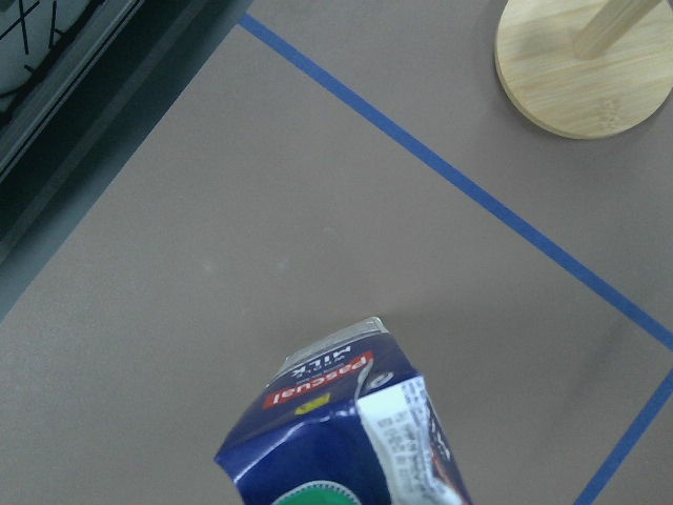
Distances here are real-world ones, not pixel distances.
Find the distance between point (387, 275) and point (119, 407). No need to be exact. Write numbers in words.
Twenty-one centimetres
How much farther away does point (119, 407) sit than the milk located at (342, 436)? No need to be exact. Write numbers in words.
Nineteen centimetres
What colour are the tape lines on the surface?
Blue
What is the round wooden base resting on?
The round wooden base is on the grey-brown surface.
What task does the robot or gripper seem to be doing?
It seems to be reaching for or moving a carton of milk.
How far apart are the milk located at (342, 436) and point (114, 309) in real space, point to point? No need to be exact. Write numbers in words.
Twenty-five centimetres
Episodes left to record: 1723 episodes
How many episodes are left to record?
1723 episodes
